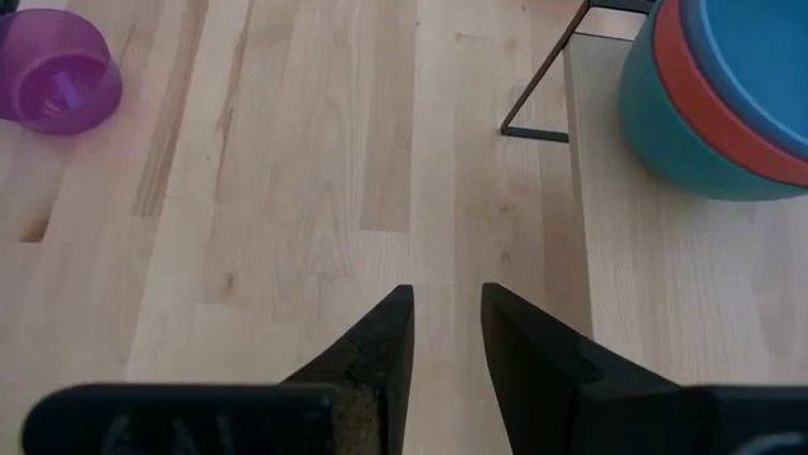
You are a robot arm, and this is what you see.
Scanning sideways across the image, starting from which edge, right or left, would the teal bowl located at <657, 120> turn up sooner?
Answer: right
For someone being photographed and looking back at this camera, is the red bowl located at <707, 104> on their right or left?
Answer: left
